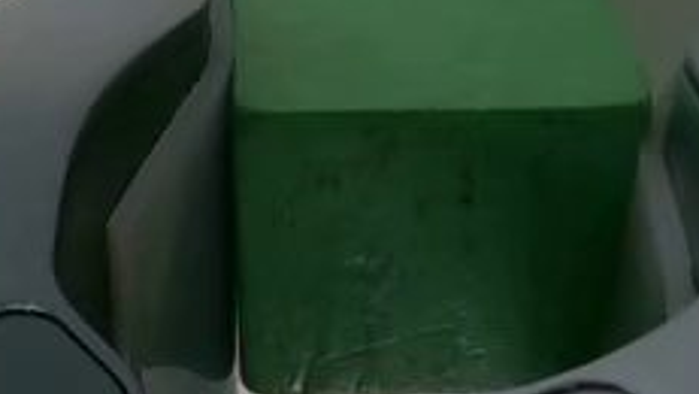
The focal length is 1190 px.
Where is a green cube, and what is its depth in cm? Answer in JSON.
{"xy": [431, 143], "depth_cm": 10.3}
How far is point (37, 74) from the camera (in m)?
0.098
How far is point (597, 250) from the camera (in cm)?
10.6
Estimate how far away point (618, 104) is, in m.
0.100
